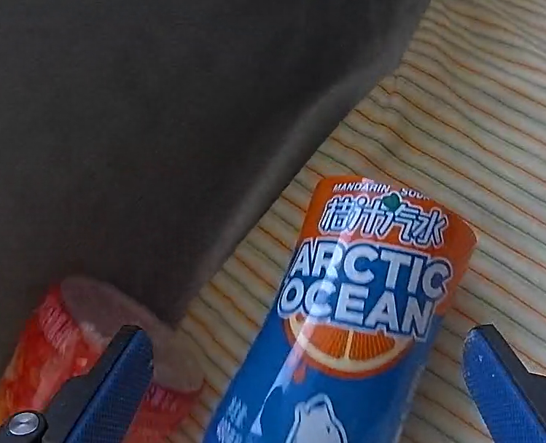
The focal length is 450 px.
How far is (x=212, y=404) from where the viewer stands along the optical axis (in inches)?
8.18

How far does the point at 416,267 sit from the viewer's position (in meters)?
0.141

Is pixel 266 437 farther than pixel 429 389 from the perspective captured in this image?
No

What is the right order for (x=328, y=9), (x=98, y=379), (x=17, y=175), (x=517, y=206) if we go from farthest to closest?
(x=328, y=9) > (x=517, y=206) > (x=17, y=175) > (x=98, y=379)

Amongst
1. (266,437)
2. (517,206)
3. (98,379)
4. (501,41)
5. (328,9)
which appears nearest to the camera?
(98,379)

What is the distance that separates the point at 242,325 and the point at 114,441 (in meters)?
0.134

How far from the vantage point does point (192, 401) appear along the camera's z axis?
19.3 cm

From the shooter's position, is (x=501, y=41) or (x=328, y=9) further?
(x=328, y=9)

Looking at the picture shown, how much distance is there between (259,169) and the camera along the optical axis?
0.857 feet

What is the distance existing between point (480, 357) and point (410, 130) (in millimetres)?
143

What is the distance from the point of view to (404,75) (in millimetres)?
223

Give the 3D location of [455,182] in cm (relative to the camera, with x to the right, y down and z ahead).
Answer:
(8.6, -1.8, 20.1)

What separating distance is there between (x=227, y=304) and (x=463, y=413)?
0.126 metres

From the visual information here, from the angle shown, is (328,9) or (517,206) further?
(328,9)

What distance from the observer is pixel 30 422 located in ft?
0.237

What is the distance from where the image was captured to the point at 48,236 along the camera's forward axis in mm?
186

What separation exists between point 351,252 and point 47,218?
0.132 metres

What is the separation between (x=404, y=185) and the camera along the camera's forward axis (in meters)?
0.208

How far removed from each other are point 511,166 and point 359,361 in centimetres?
12.5

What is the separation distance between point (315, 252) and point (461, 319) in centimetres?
7.9

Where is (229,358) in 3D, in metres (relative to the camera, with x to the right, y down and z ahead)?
(-0.022, 0.068, 0.216)

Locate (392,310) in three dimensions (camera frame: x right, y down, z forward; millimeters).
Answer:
(38, 29, 139)

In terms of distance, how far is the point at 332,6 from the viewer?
25.9 centimetres
